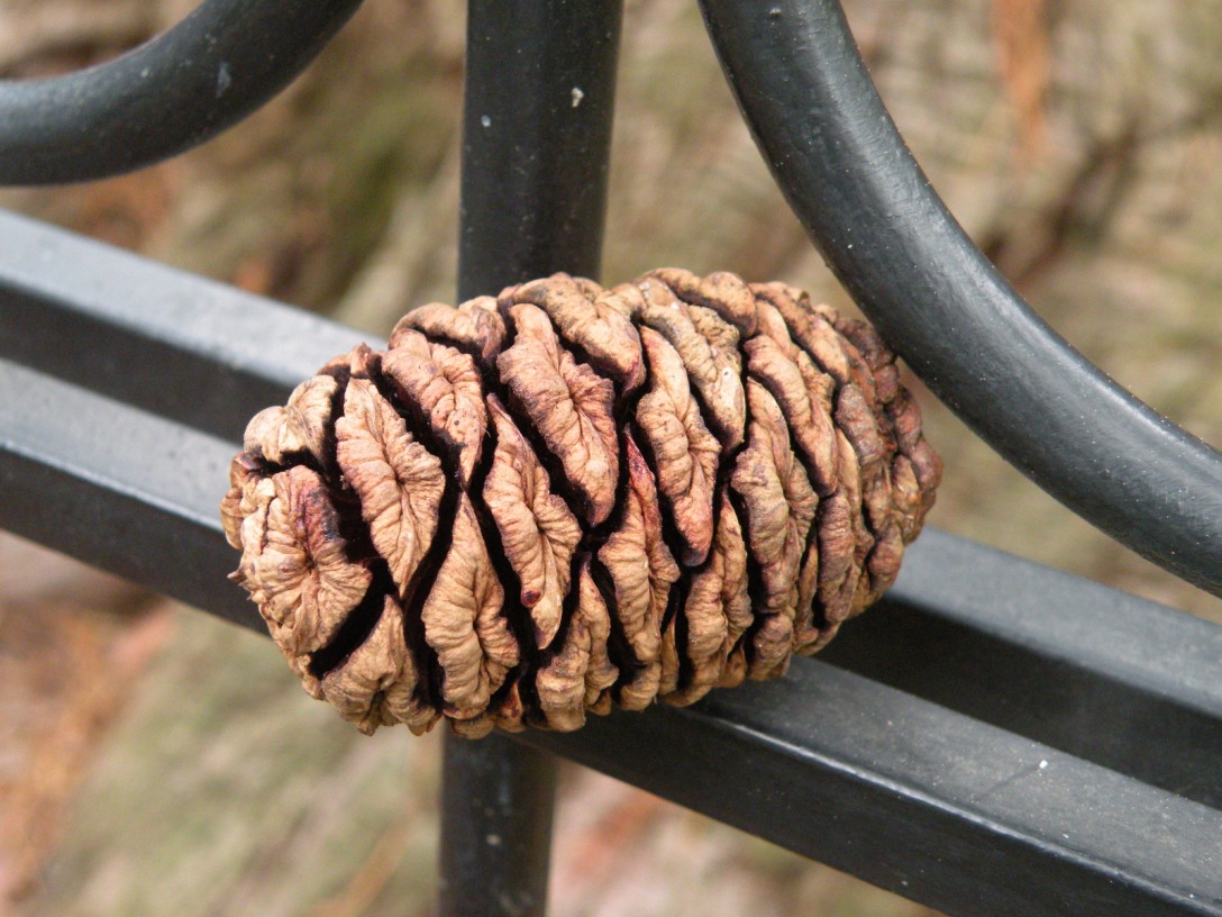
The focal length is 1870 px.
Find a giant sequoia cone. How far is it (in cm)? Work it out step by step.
Pixel: (578, 499)
Endpoints: (236, 572), (920, 435)
Size in pixels = sqrt((920 - 236)^2 + (572 - 435)^2) = 698 px
Physical size ≈ 5.7 cm
Distance from the camera = focal length * physical size / size in pixels = 1870 * 5.7 / 698 = 15.3 cm
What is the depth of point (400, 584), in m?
0.145
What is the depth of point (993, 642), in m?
0.185
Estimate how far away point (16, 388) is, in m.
0.201
